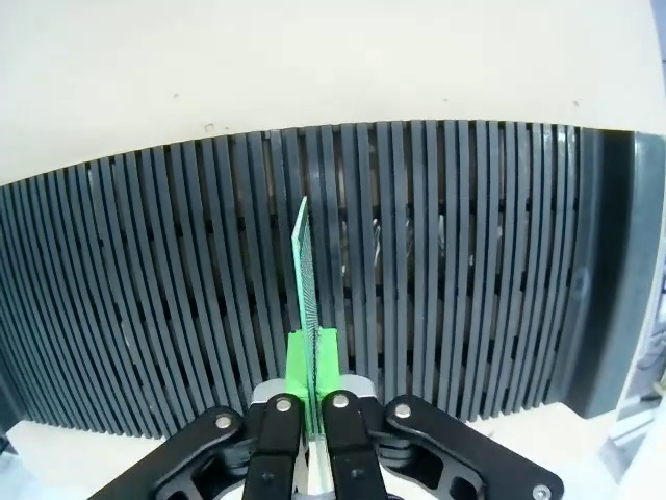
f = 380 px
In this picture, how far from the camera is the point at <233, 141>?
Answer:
That's 16.5 cm.
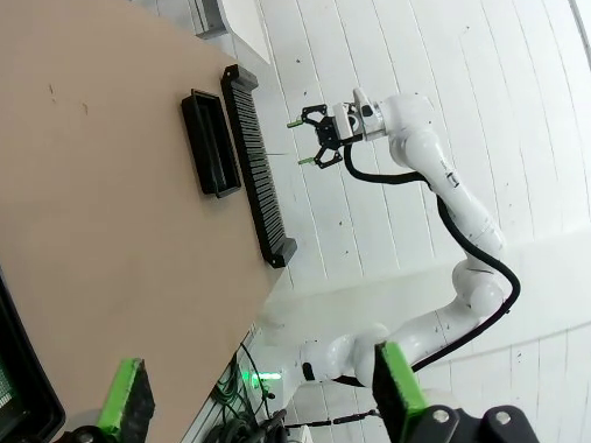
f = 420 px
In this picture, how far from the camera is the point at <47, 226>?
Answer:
That's 32.4 cm.
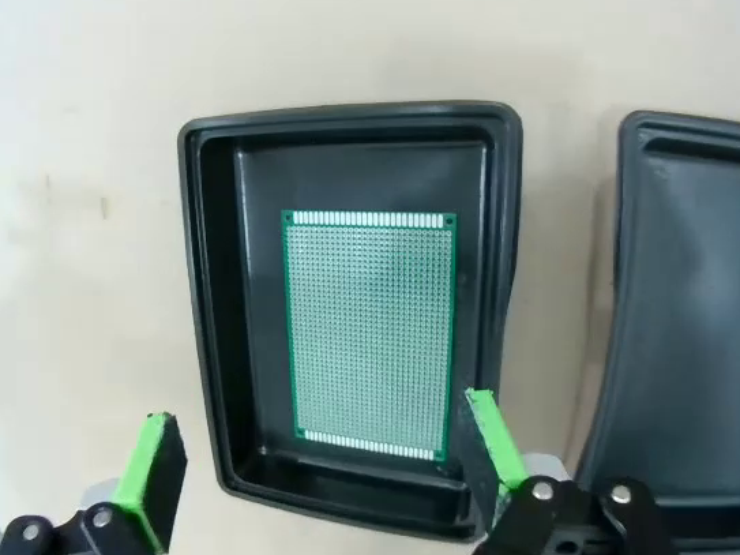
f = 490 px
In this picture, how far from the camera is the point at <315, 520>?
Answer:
That's 26.3 cm.
